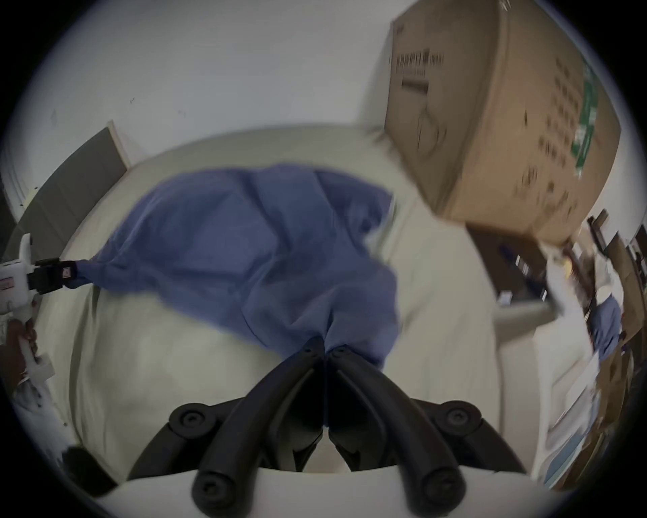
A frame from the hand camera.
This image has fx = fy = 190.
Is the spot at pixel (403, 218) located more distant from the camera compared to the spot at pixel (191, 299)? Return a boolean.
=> True
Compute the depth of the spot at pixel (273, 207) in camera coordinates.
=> 23.6 cm.
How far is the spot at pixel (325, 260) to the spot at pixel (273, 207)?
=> 9.8 cm.
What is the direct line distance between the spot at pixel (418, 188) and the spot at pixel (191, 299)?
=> 42.1 cm.
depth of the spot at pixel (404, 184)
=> 34.4 cm.
